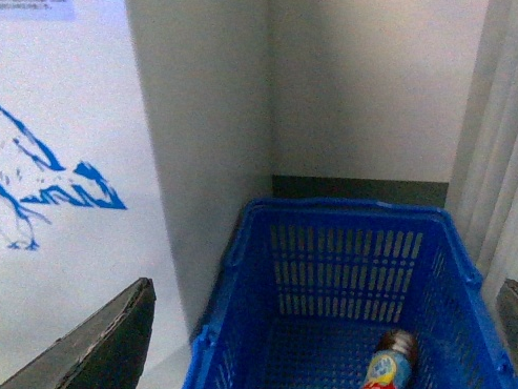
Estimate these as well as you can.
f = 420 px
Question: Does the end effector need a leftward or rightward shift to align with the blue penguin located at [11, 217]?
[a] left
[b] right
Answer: a

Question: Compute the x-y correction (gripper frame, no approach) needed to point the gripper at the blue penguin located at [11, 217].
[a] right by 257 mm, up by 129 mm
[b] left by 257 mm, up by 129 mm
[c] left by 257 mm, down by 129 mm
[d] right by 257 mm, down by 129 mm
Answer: c

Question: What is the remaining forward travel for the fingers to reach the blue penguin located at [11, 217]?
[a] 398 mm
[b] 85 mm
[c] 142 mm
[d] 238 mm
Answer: d

